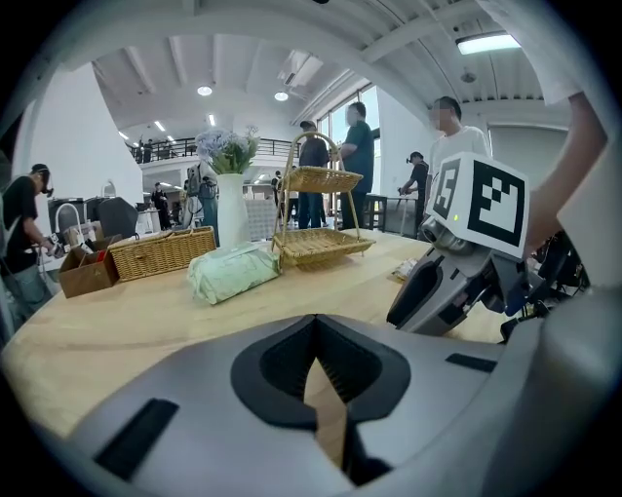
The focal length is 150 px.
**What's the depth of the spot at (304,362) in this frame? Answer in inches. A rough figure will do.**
3 in.

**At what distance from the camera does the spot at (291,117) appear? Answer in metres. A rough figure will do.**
Looks like 4.50 m.

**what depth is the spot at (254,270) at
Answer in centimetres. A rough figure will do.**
The depth is 26 cm.

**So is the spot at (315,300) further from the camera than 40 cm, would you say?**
No

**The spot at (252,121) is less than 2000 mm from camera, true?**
No

